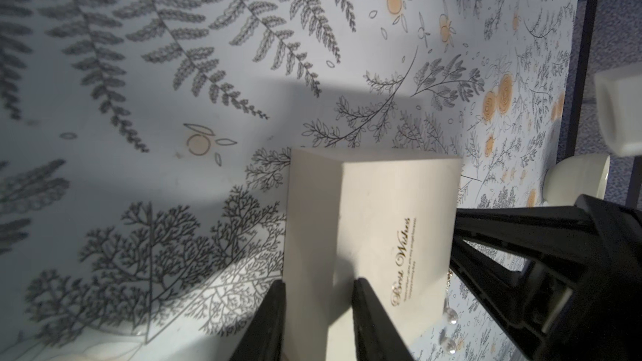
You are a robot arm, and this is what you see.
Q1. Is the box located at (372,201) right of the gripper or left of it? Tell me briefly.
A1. From what I can see, right.

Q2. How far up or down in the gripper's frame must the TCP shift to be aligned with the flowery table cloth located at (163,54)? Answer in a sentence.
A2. Move the gripper 0.077 m up.

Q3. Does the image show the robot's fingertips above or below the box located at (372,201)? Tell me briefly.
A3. In the image, the robot's fingertips are below the box located at (372,201).

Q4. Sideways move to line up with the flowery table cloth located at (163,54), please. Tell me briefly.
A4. Maybe 0.048 m left.

